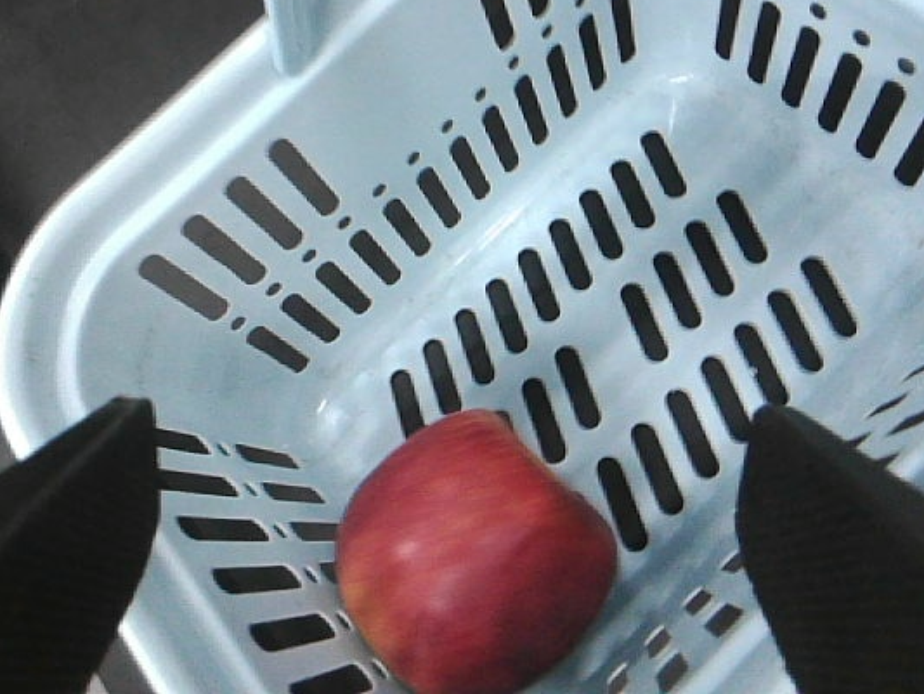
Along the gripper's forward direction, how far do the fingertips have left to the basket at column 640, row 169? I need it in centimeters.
24.1 cm along the approach axis.
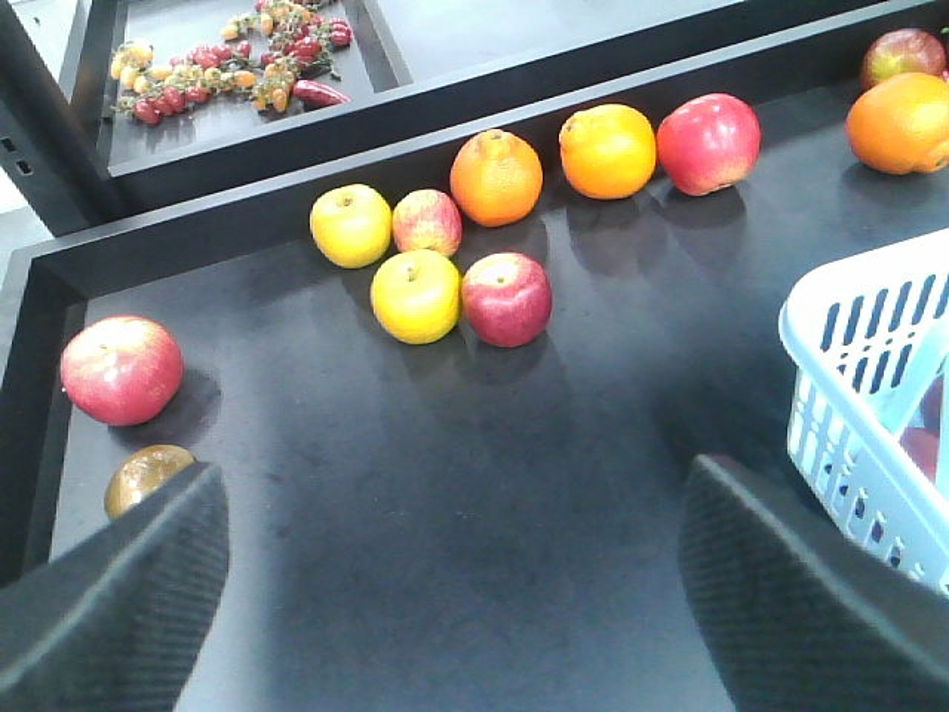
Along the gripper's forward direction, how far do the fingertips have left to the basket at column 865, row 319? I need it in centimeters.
32.7 cm along the approach axis.
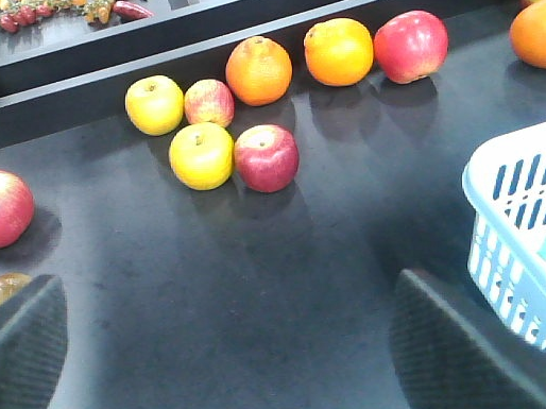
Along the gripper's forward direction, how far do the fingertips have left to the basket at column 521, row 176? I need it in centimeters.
33.2 cm along the approach axis.
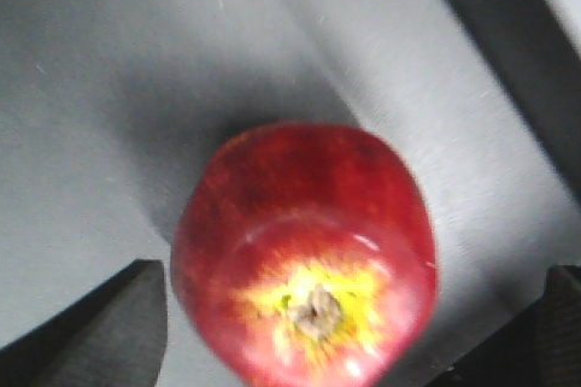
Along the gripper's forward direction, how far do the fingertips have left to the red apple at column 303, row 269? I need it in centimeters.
1.8 cm along the approach axis.
